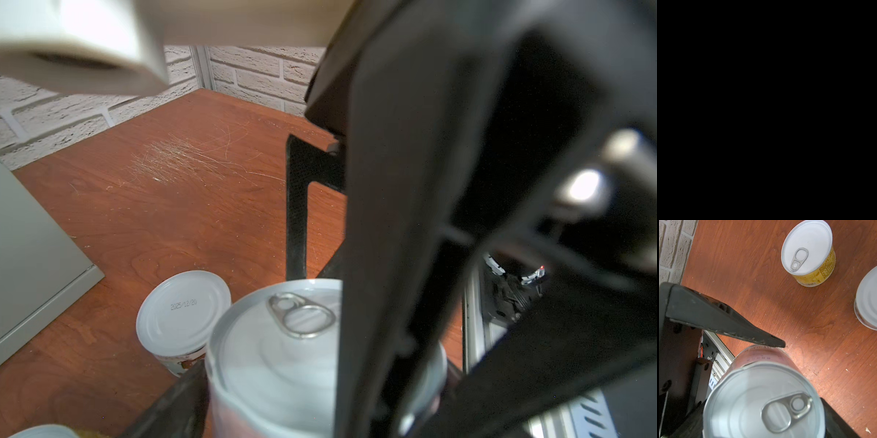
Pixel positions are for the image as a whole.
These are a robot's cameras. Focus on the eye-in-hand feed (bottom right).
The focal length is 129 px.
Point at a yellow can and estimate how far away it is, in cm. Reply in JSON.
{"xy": [809, 256], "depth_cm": 19.0}
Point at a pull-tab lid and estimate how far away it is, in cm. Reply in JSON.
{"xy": [746, 410], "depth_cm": 7.9}
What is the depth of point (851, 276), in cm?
21.2
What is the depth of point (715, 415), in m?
0.077
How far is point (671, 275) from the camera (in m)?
0.562
